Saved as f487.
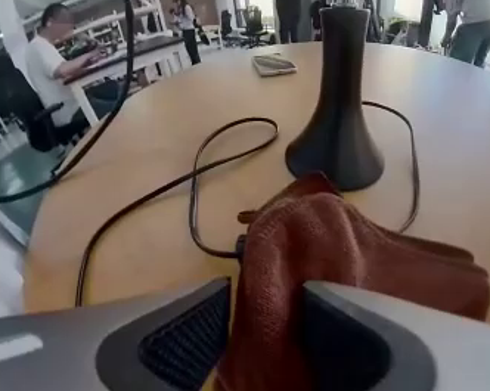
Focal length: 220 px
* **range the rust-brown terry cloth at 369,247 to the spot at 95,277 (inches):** 7.5
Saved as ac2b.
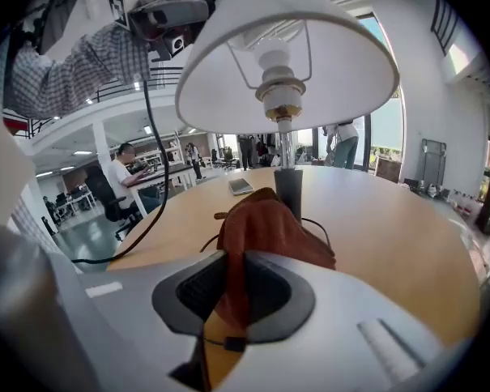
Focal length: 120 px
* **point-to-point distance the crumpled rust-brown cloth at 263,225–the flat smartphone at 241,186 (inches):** 15.1
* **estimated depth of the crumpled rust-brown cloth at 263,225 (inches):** 4.6
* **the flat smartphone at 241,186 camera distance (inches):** 19.4
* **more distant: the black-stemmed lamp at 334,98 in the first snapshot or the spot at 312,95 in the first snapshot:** spot at 312,95 in the first snapshot
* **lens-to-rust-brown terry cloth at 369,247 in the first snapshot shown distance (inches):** 4.3
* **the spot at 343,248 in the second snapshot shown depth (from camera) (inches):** 6.5
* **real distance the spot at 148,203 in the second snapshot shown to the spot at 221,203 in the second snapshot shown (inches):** 59.5
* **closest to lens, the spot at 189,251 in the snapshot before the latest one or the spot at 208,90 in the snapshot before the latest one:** spot at 189,251 in the snapshot before the latest one
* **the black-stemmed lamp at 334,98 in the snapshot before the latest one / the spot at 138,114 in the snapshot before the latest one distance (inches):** 14.0
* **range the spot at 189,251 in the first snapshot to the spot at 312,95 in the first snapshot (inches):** 11.2
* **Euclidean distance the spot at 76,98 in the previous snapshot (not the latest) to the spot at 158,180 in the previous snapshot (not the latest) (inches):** 56.8
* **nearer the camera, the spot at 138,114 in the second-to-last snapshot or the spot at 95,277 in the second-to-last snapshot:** spot at 95,277 in the second-to-last snapshot
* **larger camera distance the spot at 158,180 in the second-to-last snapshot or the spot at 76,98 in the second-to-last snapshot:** spot at 76,98 in the second-to-last snapshot
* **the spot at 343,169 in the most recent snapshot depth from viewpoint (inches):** 21.7
